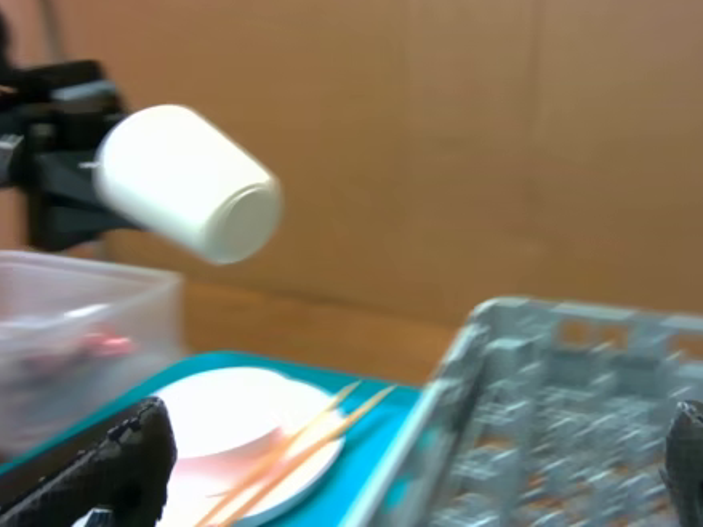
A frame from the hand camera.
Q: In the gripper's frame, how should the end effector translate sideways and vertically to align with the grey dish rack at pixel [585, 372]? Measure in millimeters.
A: Right 154 mm, down 246 mm
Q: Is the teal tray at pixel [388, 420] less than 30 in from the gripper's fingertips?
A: Yep
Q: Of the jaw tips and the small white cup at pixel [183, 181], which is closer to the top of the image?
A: The small white cup at pixel [183, 181]
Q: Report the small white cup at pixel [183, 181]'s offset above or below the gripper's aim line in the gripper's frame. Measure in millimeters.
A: Down 21 mm
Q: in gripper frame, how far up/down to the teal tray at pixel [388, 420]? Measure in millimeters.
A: Down 281 mm
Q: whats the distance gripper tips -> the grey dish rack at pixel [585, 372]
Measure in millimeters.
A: 430 mm
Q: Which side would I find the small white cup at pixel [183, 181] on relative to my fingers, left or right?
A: Left
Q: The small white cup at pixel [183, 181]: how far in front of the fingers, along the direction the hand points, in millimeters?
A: 201 mm
